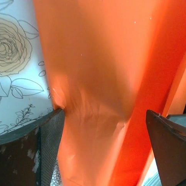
jaw tip to the paper seen at (x=97, y=77) distance (millimetres) ... 35
